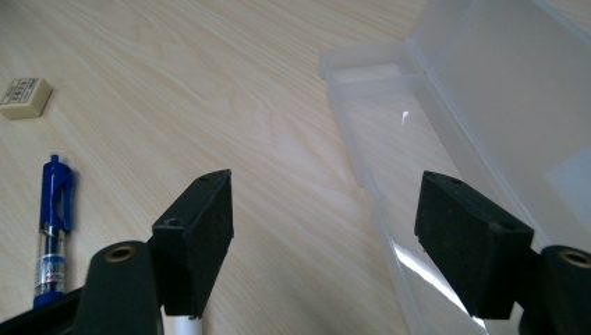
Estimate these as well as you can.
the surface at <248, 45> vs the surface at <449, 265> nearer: the surface at <449, 265>
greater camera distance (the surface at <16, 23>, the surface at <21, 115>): the surface at <16, 23>
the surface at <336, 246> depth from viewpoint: 170mm
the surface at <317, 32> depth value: 288mm
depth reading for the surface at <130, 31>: 292mm
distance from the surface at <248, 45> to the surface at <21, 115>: 184mm
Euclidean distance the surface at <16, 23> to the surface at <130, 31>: 118mm
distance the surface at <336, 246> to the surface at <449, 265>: 91mm
